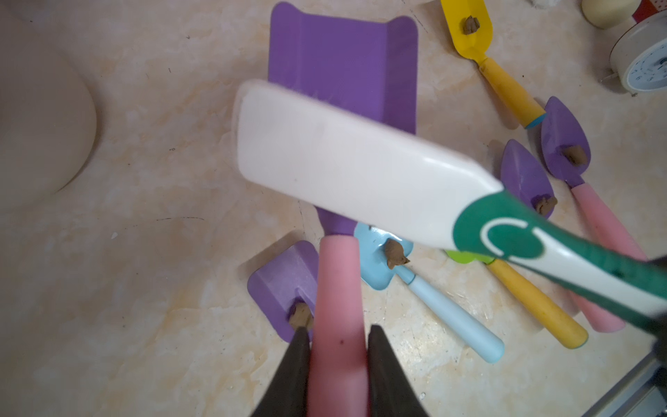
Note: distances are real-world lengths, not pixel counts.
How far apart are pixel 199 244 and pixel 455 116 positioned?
1.118 ft

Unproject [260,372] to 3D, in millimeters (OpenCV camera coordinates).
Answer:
(-75, 152, 229)

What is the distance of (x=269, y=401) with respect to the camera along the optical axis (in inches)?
2.39

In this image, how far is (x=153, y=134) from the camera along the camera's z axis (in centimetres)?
26.3

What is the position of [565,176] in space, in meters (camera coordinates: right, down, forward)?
(0.293, -0.035, 0.301)

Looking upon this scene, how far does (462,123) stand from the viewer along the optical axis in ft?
1.008

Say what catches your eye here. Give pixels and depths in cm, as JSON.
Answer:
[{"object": "purple trowel", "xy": [343, 65], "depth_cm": 12.1}]

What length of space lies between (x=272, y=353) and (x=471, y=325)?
20.0 cm

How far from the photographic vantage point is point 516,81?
0.985 feet

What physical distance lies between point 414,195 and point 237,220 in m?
0.223

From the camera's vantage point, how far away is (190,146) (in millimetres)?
265

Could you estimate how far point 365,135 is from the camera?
72mm

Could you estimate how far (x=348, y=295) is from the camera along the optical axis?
92 mm

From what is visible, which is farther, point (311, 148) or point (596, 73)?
point (596, 73)

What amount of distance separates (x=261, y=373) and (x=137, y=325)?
0.417 ft

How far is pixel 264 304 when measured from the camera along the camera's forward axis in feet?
0.736

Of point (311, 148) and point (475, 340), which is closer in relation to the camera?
point (311, 148)

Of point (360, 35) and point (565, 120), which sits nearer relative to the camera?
point (360, 35)
